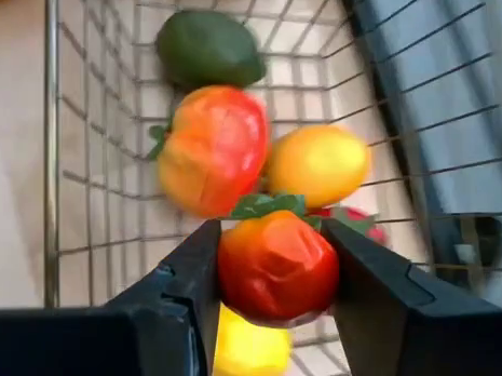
How distant is the orange seen at (319, 165) from the avocado seen at (208, 48)? Tell me briefly.
Just about 10 centimetres.

Which is the more distant of the red tomato and the orange? Answer in a sentence.
The orange is the farther one.

Which one is more in the foreground, the avocado or the red-orange fruit? Tell me briefly.
The red-orange fruit, it seems.

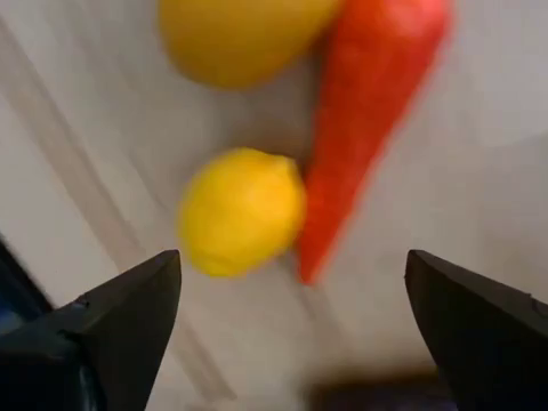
How distant is the carrot seen at (368, 114) from the lemon seen at (240, 211)? Tell me briefly.
Just about 7 centimetres.

Which is the more distant of the carrot and the orange? Answer in a sentence.
The carrot is the farther one.

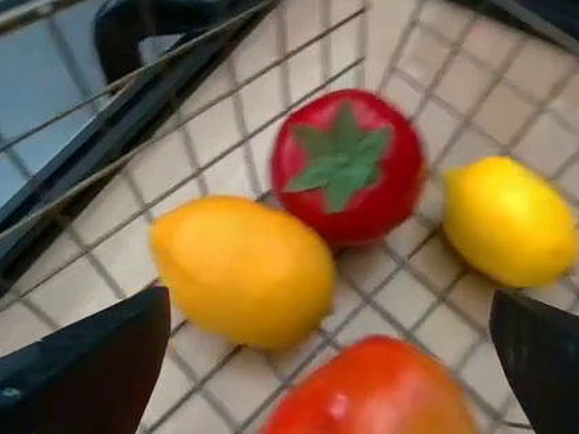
How distant is the red tomato seen at (345, 165) from the yellow lemon seen at (241, 271)? Tell me briefly.
Just about 6 centimetres.

